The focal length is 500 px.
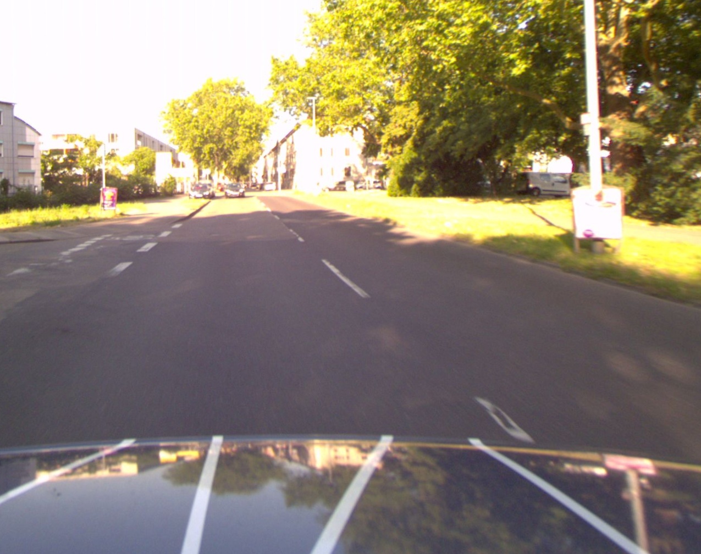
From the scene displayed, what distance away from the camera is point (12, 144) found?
4491 cm

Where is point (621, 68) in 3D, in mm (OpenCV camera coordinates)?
(10001, -8120, 21459)

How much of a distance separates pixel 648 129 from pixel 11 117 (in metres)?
52.9

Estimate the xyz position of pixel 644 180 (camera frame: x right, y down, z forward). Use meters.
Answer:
(8.52, -3.11, 17.78)

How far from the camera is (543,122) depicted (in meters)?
24.6

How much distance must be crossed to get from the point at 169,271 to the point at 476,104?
93.8ft

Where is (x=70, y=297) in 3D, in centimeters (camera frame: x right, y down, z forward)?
(-420, 39, 695)

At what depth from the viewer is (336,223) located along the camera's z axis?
18.6m

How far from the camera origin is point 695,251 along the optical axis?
37.0 feet

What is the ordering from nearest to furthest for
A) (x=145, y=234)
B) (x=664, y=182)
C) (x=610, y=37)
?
1. (x=145, y=234)
2. (x=664, y=182)
3. (x=610, y=37)

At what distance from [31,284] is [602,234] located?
9.73m

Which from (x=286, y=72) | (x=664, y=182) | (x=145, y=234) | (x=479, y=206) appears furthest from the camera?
(x=286, y=72)

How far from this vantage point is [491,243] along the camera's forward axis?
41.4 feet

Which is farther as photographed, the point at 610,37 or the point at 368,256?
the point at 610,37

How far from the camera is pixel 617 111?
21908mm

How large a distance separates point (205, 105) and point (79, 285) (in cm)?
6332

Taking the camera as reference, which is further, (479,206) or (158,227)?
(479,206)

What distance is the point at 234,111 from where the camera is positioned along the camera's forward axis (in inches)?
2605

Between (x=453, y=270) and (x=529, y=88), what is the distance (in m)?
20.2

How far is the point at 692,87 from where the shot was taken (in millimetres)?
16192

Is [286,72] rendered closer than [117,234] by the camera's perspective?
No

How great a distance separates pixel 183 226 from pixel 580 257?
12419 mm

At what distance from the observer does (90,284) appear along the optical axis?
7805 mm
